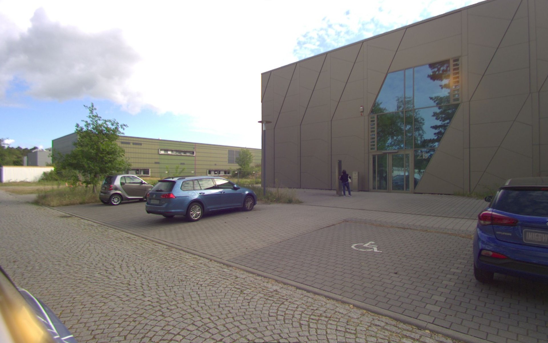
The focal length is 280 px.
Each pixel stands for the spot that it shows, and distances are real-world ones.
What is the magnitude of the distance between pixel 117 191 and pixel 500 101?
19.9m

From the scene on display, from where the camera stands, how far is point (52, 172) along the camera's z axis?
4583cm

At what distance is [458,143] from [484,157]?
134cm

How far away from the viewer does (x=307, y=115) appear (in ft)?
72.1

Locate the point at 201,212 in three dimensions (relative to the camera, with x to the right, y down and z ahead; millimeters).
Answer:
(-2331, 1400, 9729)

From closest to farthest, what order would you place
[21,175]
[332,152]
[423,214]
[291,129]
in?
[423,214] → [332,152] → [291,129] → [21,175]

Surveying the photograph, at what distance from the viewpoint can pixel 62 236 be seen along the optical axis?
726 centimetres

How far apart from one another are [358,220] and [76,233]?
8105mm

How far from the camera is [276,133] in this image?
2409 centimetres

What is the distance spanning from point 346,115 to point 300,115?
3.91m

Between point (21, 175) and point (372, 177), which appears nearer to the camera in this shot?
point (372, 177)

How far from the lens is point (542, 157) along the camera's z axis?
13.2 m

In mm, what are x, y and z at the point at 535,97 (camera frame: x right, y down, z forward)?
(12484, -3322, 13390)

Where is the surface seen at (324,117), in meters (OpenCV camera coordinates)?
(4.05, -3.81, 20.89)

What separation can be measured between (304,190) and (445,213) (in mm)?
12253

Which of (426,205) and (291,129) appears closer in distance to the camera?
(426,205)

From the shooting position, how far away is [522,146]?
13.7m

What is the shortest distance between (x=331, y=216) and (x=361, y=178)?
32.8ft

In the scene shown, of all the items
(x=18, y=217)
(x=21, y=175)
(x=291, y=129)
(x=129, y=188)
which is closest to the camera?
(x=18, y=217)

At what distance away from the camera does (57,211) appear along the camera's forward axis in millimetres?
13343

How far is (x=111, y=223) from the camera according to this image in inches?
379

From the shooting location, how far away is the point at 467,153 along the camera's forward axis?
595 inches
